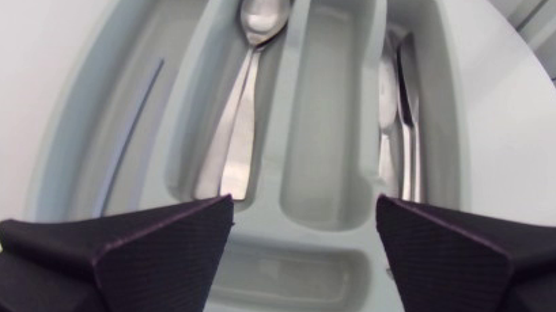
- Which is the more faraway one, the surface at (x=488, y=311) or the surface at (x=176, y=16)?
- The surface at (x=176, y=16)
- What's the length of the vector from the surface at (x=488, y=311) to the surface at (x=476, y=263)?
- 11mm
- So how far is the surface at (x=176, y=16) from the surface at (x=551, y=54)?
- 755mm
- Does the camera see the surface at (x=170, y=303) from a shorter distance than the surface at (x=490, y=121)? Return a boolean.
- True
